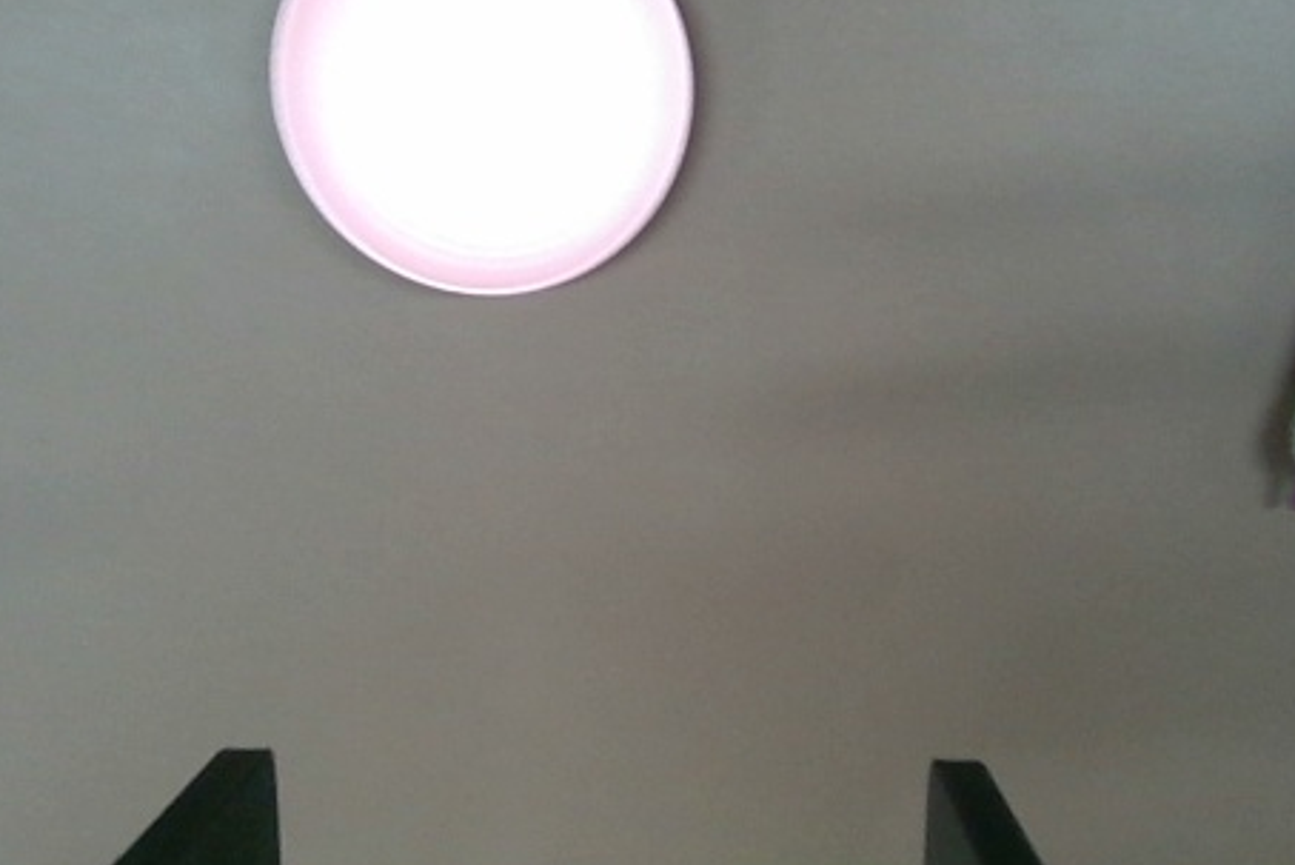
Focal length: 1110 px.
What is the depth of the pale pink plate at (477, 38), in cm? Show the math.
True size ~ 19.9 cm
Edge pixels: (272, 79), (691, 79)
Size in the image = 691 - 272 = 419 px
Depth = focal length * true size / size in the image = 1110 * 19.9 / 419 = 52.7 cm
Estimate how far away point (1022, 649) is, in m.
0.646
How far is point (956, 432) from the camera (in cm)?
61.0
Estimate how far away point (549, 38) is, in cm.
53.8
